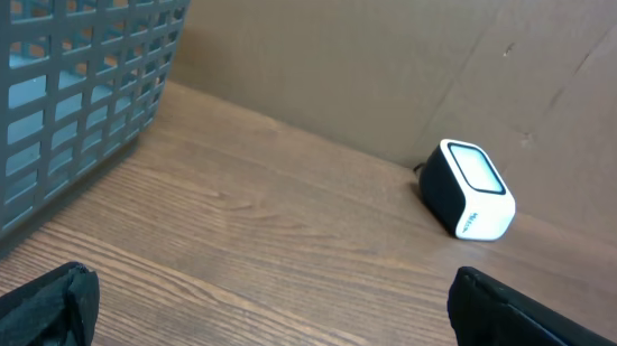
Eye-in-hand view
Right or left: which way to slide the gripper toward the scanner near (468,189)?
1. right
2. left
1
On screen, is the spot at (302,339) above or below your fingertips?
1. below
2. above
1
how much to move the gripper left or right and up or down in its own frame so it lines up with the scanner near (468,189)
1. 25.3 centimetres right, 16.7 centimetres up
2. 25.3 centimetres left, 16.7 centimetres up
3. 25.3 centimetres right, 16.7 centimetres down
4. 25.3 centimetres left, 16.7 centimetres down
3
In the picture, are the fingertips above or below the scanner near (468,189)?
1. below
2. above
1
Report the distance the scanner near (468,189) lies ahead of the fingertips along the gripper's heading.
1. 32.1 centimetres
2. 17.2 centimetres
1
